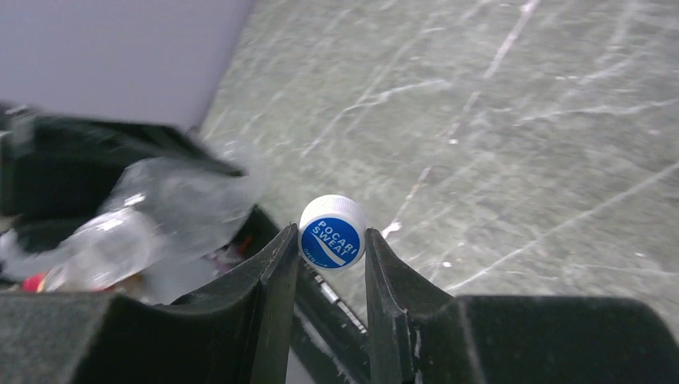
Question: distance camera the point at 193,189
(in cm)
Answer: Approximately 21.2cm

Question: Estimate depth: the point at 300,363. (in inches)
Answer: Approximately 2.7in

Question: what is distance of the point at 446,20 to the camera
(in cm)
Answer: Approximately 43.0cm

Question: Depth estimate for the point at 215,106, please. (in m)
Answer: Approximately 0.727m

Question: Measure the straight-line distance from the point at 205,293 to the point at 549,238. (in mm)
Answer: Approximately 349mm

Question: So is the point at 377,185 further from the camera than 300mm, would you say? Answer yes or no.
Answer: Yes

